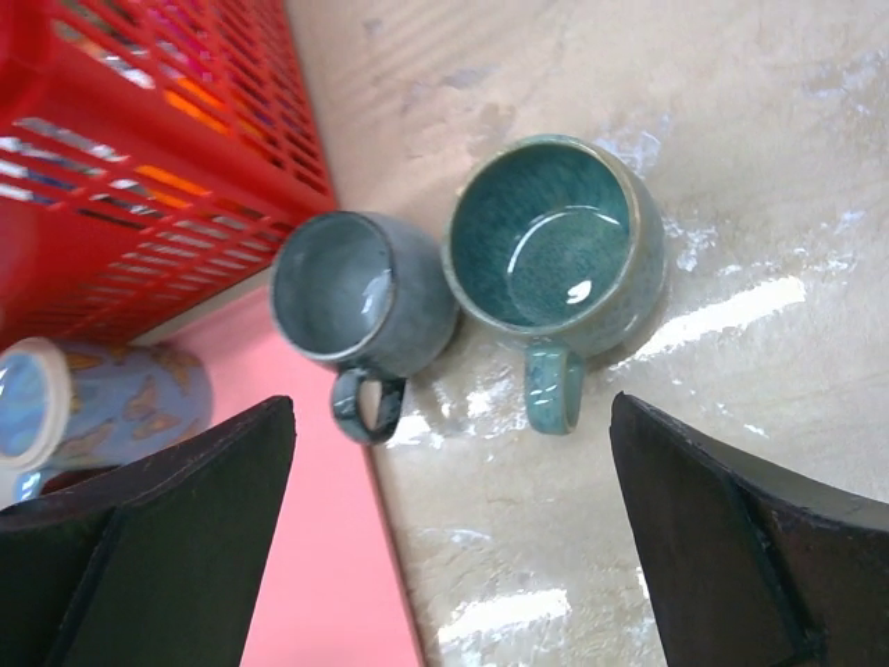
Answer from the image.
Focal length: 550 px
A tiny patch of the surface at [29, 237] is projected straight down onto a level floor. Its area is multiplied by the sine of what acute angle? 6 degrees.
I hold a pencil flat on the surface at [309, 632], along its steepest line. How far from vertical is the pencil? 89 degrees.
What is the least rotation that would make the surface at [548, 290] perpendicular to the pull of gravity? 3 degrees.
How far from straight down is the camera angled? 25 degrees.
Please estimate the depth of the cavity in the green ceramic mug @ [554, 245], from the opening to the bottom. 7 cm.
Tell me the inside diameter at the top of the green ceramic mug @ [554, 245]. 9 cm.
